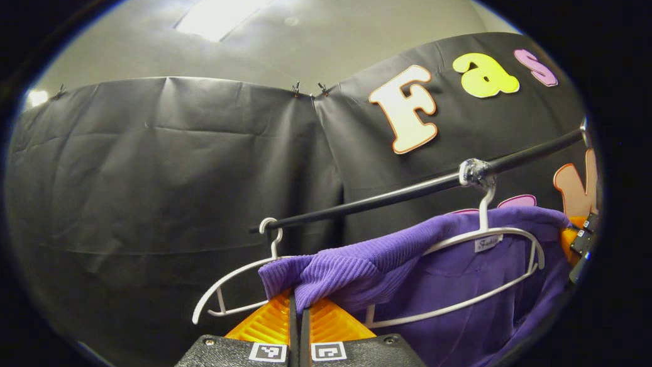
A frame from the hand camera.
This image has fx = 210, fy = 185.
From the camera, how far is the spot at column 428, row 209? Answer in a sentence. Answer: It's roughly 52.6 centimeters from the lens.
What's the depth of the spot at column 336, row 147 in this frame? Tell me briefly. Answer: Roughly 82.0 centimeters from the viewpoint.
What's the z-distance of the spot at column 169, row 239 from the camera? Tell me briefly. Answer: Somewhere near 33.0 centimeters.
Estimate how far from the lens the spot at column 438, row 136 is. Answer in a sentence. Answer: It's 53.0 centimeters away.
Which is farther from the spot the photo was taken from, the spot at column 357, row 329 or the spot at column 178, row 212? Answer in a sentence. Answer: The spot at column 178, row 212 is further.
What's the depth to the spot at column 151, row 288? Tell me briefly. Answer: Maybe 25.1 centimeters.
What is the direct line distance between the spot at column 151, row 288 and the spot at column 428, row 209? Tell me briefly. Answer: roughly 74.6 centimeters
